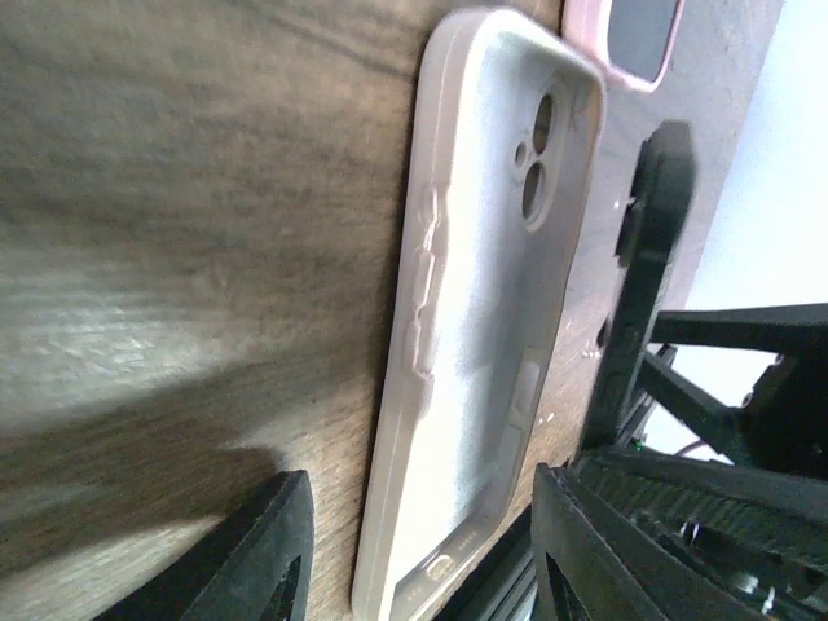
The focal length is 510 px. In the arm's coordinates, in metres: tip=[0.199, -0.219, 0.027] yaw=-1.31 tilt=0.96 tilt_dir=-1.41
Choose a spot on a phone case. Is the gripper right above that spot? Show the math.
Phone case: pixel (585, 25)
Where the gripper would land: (336, 451)
Gap right in the picture ≈ 0.090 m
Gap up in the picture ≈ 0.077 m
Picture right, in the arm's axes = (cos(yaw), sin(yaw)) = (cos(-1.31), sin(-1.31)) = (0.258, -0.966)
Picture up, in the arm's axes = (-sin(yaw), cos(yaw)) = (0.966, 0.258)
Move = gap right × picture right + gap up × picture up = 0.090 × (0.258, -0.966) + 0.077 × (0.966, 0.258) = (0.098, -0.067) m
New position = tip + move = (0.199, -0.219) + (0.098, -0.067) = (0.297, -0.286) m
Distance to move = √(0.098² + (-0.067)²) = 0.119 m
Lined up (within 0.02 m)? 0.119 ≥ 0.02, so no
